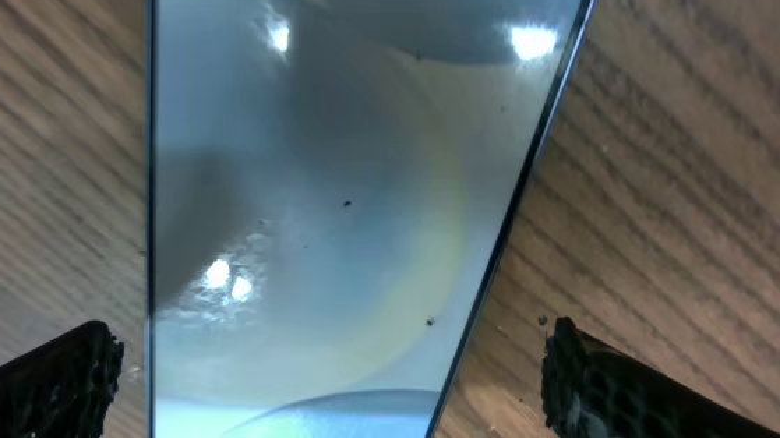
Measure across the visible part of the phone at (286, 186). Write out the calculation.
True size ≈ 7.9 cm
Edge pixels: (148, 186), (522, 186)
Size in the image = 522 - 148 = 374 px
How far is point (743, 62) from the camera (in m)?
0.091
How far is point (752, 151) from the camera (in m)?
0.098
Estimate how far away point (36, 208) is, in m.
0.104
